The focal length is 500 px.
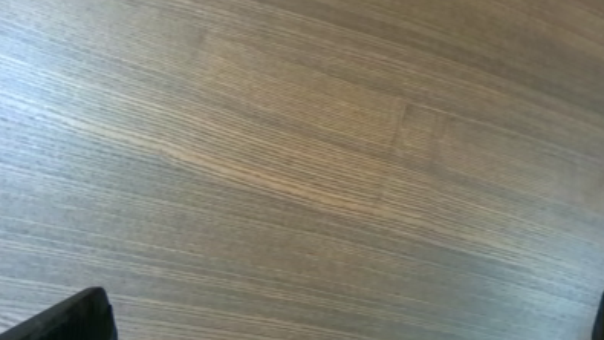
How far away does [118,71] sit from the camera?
1.173 feet

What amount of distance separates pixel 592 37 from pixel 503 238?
0.205m

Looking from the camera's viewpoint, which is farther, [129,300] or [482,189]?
[482,189]

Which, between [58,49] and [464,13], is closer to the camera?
[58,49]

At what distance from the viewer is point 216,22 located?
1.212 feet

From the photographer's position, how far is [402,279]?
38.5 cm

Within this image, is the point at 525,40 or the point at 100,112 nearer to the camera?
the point at 100,112

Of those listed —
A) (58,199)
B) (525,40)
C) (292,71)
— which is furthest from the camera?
(525,40)

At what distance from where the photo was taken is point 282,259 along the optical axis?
1.216 ft

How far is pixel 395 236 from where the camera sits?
1.263 ft

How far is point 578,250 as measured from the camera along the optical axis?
411 millimetres

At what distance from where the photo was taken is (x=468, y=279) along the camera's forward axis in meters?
0.393

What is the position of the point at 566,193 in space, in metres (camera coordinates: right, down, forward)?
(0.231, 0.021, 0.411)

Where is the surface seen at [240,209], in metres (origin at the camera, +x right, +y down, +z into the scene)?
(-0.043, 0.028, 0.367)

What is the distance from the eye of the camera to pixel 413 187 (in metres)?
0.389

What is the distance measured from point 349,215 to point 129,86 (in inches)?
7.19

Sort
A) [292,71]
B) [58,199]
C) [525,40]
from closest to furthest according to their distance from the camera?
1. [58,199]
2. [292,71]
3. [525,40]

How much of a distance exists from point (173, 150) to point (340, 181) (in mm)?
122

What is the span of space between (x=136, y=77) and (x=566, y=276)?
14.92 inches

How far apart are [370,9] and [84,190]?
0.247 m

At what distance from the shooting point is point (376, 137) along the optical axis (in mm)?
385

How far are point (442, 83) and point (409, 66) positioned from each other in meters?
0.032

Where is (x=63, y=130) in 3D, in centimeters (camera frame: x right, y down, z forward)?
(-15.8, -2.7, 35.0)
